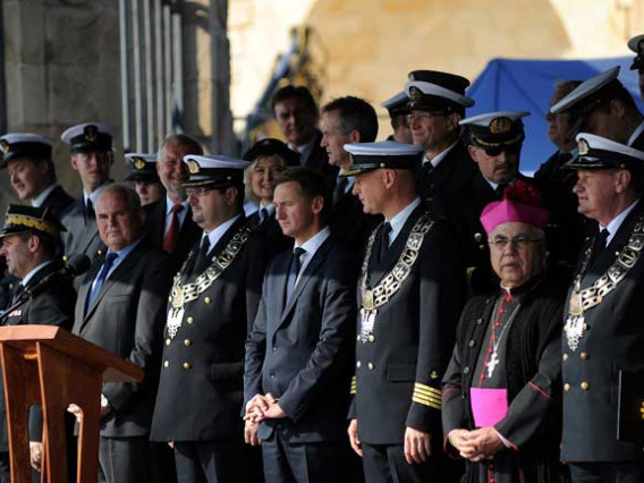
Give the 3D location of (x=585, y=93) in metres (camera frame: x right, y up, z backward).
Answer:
(1.05, 0.59, -14.14)

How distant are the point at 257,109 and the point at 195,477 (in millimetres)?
30409

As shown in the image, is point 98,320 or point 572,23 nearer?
point 98,320

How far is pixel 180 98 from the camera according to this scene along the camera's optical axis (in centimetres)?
2534

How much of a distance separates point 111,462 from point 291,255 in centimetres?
155

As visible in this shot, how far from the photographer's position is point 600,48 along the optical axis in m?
47.9

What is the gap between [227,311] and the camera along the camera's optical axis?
1614 centimetres

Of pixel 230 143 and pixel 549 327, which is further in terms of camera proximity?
pixel 230 143

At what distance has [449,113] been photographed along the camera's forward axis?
15868 millimetres

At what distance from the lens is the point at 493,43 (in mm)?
51474

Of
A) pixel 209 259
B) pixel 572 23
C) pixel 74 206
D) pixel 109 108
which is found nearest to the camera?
pixel 209 259

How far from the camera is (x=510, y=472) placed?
13.4 metres

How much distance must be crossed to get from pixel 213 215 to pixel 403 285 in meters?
2.07

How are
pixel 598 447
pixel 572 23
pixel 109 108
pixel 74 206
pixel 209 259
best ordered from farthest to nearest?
pixel 572 23
pixel 109 108
pixel 74 206
pixel 209 259
pixel 598 447

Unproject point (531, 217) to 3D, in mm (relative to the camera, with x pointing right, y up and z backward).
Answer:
(805, 94, -13673)

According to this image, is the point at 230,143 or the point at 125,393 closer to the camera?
the point at 125,393

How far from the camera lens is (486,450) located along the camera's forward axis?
13.4m

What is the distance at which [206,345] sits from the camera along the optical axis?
16.0 m

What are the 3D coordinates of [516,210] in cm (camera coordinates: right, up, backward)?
(75, 12, -1367)

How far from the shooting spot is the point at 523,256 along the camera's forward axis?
1363cm

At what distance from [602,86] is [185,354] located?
2808 millimetres

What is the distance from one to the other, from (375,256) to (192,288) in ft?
4.92

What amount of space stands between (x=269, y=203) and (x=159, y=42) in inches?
288
